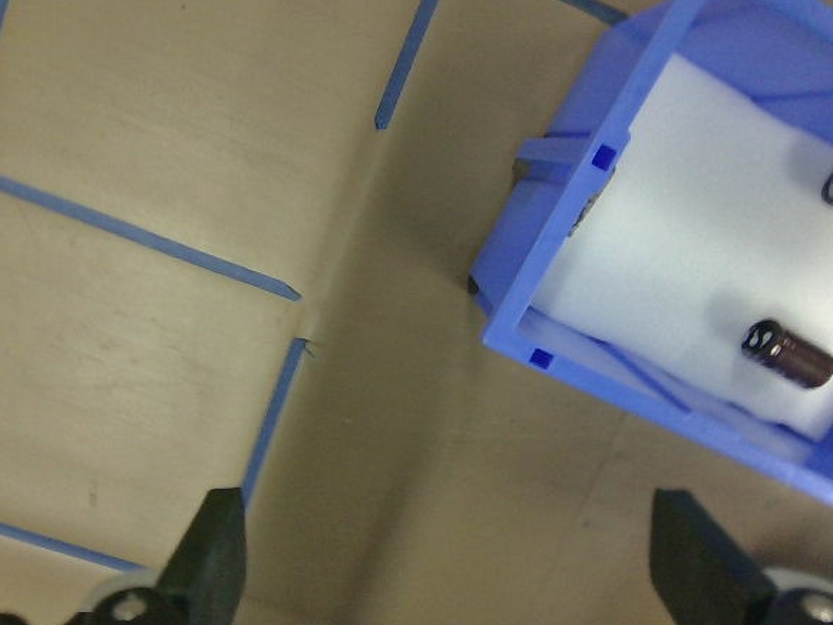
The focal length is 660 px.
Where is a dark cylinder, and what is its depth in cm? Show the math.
Pixel: (770, 346)
Endpoints: (779, 373), (799, 336)
Size in pixels = √((799 − 779)² + (373 − 336)²) = 42 px
Actual size ≈ 2.7 cm
Depth = focal length × actual size ÷ size in pixels = 660 × 2.7 ÷ 42 = 42.4 cm
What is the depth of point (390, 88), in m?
0.402
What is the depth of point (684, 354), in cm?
43.7
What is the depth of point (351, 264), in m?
0.426
